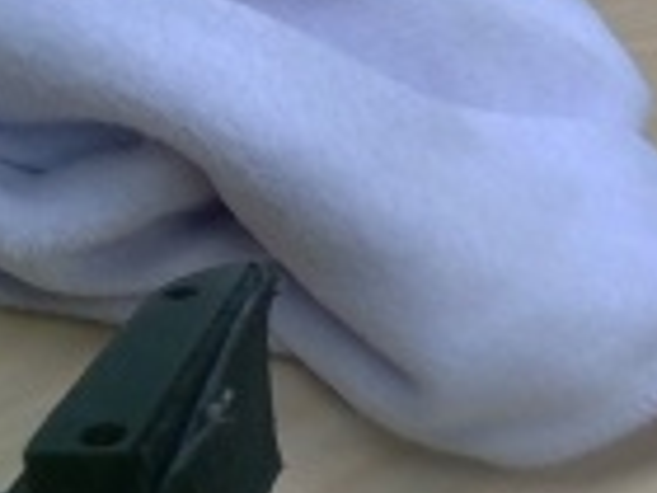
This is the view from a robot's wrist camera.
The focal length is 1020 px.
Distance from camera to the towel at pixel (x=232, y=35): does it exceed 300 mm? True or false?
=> false
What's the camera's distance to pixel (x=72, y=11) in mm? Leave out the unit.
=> 182
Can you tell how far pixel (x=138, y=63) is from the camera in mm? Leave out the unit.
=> 177
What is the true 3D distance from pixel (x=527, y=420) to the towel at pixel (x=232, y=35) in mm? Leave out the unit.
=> 89
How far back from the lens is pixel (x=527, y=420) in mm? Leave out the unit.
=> 188
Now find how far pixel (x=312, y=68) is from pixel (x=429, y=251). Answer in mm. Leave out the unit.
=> 40
